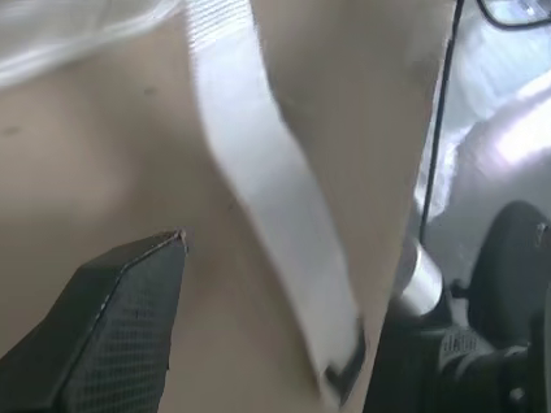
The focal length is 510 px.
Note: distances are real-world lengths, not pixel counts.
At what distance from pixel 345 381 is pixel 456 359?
0.586 feet

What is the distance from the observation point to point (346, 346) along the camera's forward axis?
0.155 m

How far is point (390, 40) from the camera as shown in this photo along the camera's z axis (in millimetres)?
294

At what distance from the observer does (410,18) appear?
0.321 metres

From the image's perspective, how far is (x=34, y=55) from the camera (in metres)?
0.146

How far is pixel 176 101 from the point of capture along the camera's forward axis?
17.5cm

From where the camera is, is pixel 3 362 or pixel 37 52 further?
pixel 37 52

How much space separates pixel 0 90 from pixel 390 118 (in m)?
0.173

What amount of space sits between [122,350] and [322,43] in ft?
0.679

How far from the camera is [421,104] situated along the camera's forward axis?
28.1 cm

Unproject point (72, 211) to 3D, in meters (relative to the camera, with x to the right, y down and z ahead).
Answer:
(-0.053, 0.001, 0.141)

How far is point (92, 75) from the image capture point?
0.533 feet

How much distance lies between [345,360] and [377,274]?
0.160 feet

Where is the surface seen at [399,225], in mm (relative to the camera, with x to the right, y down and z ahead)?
(54, 8, 219)

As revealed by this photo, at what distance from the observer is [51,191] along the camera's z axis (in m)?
0.140

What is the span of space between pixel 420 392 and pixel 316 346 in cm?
15.9

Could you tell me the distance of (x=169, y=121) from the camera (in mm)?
171

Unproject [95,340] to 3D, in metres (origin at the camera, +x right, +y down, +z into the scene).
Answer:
(-0.023, 0.017, 0.067)

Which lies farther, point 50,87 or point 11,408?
point 50,87
